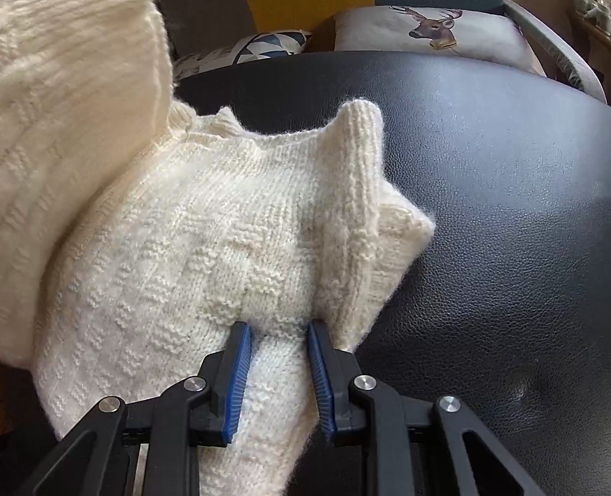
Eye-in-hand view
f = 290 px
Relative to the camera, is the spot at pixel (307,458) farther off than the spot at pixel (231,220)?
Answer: no
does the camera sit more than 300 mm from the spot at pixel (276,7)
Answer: yes
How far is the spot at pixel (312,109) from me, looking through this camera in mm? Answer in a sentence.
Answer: The range from the camera to the spot at pixel (312,109) is 232 mm.
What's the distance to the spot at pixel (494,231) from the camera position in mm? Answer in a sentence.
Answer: The range from the camera to the spot at pixel (494,231) is 139 mm.
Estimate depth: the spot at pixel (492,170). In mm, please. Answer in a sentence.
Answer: The camera sees the spot at pixel (492,170) at a depth of 158 mm.
